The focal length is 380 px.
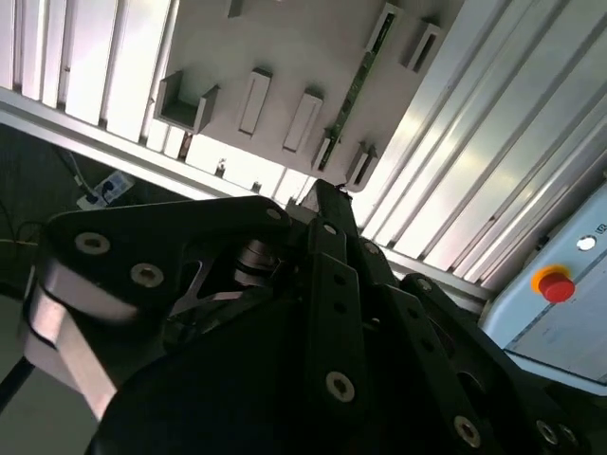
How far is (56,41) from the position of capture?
32.2 cm

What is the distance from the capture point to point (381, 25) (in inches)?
10.94

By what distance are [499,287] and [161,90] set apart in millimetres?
413

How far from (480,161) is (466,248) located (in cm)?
10.6

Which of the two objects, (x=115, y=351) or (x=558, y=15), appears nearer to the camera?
(x=115, y=351)

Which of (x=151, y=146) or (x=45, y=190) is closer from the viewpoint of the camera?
(x=151, y=146)

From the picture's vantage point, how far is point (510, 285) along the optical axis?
395 millimetres

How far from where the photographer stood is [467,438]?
6.4 cm

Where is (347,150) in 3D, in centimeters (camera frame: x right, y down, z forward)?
(4.3, -7.1, 35.2)

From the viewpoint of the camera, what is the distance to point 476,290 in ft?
1.451

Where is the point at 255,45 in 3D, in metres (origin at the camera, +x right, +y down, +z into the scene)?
(-0.038, -0.149, 0.309)

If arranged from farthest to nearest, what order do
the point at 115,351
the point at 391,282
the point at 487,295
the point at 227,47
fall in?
the point at 487,295, the point at 227,47, the point at 391,282, the point at 115,351

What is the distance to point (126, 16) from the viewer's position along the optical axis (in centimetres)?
31.0

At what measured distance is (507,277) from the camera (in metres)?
0.429

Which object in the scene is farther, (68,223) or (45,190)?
(45,190)

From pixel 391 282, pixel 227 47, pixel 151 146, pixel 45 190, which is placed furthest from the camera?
pixel 45 190

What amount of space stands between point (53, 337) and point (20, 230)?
1.731 m

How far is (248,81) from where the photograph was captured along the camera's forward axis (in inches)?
12.41

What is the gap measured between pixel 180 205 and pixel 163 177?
1.019 feet

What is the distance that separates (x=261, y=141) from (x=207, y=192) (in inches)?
3.39

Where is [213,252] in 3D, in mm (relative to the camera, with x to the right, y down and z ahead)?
(-23, 7, 98)

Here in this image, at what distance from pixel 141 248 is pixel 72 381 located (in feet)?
0.107

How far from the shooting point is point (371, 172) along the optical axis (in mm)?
344
